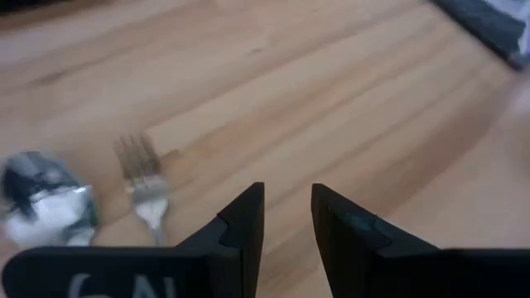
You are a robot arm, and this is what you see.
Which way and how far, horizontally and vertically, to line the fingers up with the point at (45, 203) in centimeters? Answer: left 13.1 centimetres; down 2.1 centimetres
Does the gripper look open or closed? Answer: The gripper looks open, with a gap between its two dark fingers.
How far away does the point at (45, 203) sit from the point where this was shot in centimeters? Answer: 14.5 centimetres
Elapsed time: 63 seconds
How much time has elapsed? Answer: 63 seconds have elapsed.
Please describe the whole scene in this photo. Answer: A blurry view looks down on a light wooden surface, with dark gripper fingers at the bottom edge. A metal fork lies toward the left, next to a shiny silvery object with dark patches. Part of a dark and pale object shows in the top right corner.
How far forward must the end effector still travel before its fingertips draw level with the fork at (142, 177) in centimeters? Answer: 6.1 centimetres
